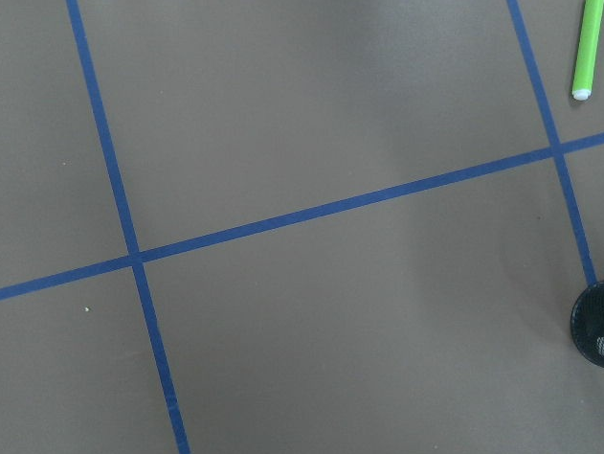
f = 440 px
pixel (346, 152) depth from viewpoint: 410 millimetres
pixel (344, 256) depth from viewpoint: 406 millimetres
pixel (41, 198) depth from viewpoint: 400 millimetres
